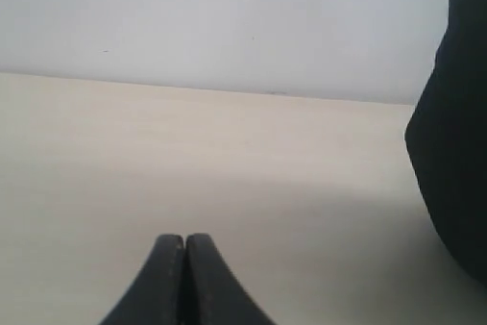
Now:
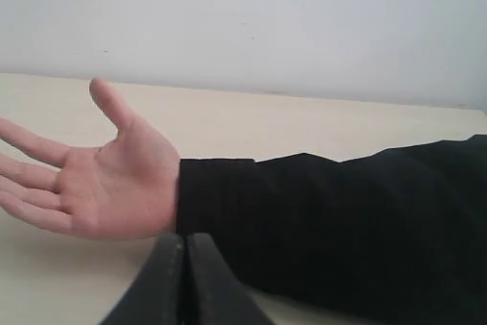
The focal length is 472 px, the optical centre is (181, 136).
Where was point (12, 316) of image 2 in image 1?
[12, 317]
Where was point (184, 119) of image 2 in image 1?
[186, 119]
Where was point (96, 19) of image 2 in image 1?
[97, 19]
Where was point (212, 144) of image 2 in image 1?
[214, 144]
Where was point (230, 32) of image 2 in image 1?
[231, 31]
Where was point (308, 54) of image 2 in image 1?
[310, 54]
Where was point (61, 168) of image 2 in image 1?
moved
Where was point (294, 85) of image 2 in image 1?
[296, 85]
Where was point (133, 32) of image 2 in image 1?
[135, 32]
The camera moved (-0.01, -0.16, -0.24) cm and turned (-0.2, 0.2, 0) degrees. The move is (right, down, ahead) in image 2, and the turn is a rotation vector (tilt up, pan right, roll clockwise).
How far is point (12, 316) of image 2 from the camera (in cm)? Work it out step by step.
In image 1: (12, 317)
Lens distortion: small
Corrected for the turn = (12, 317) rotated by (0.2, -0.2, 0) degrees = (10, 315)
Shift in x = 10 - 12 = -2 px, too small to triangulate
Depth ≈ 33.9 cm
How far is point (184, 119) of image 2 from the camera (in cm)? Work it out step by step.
In image 1: (186, 119)
Lens distortion: small
Corrected for the turn = (186, 119) rotated by (0.2, -0.2, 0) degrees = (184, 117)
Shift in y = 117 - 119 = -2 px, too small to triangulate
Depth ≈ 60.5 cm
